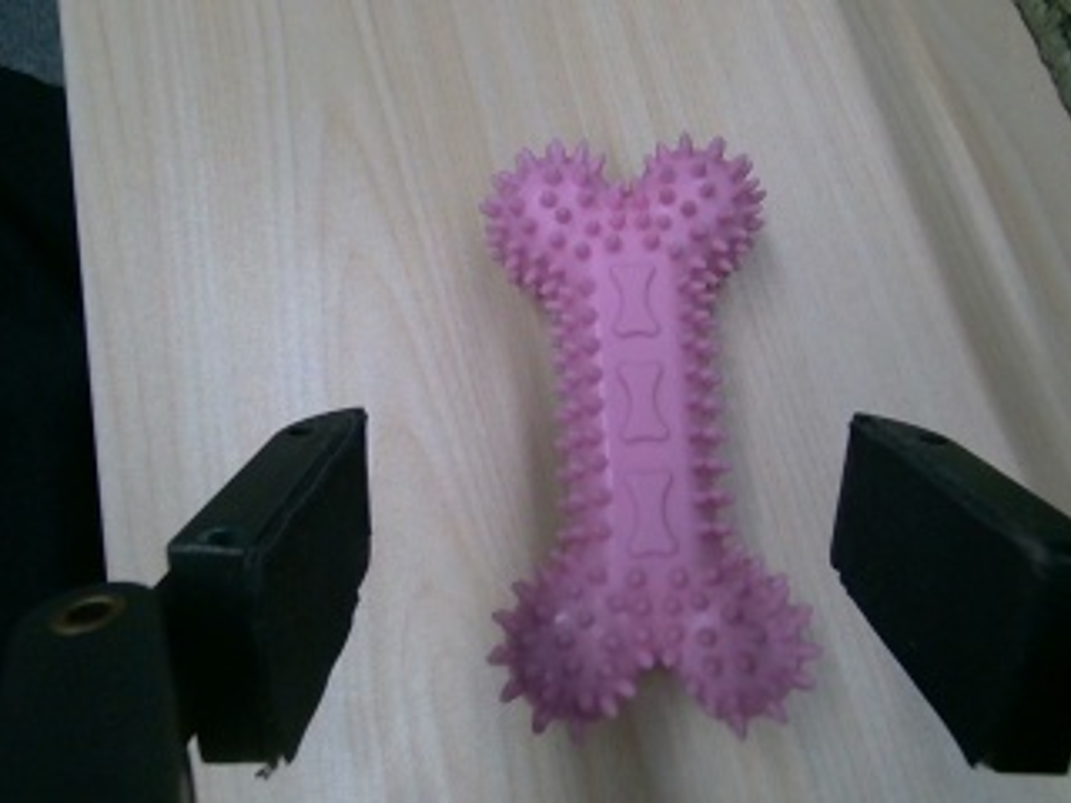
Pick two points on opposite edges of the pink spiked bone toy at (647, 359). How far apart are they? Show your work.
Actual size ~ 9.6 cm
Endpoints: (645, 176), (652, 664)
Size in pixels = sqrt((652 - 645)**2 + (664 - 176)**2) = 488 px
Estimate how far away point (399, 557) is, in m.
0.160
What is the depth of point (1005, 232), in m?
0.170
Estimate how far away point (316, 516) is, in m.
0.079
